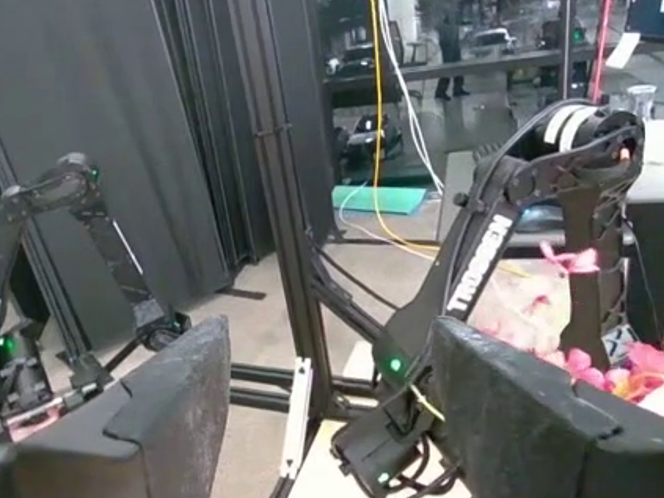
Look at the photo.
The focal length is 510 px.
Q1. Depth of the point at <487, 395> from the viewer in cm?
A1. 8 cm

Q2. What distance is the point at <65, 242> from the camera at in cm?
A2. 223 cm

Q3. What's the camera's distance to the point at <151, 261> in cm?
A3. 253 cm

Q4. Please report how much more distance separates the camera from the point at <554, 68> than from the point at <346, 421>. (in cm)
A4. 257 cm

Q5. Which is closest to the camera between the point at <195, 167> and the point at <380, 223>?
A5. The point at <195, 167>

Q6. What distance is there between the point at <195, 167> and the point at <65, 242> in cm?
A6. 76 cm

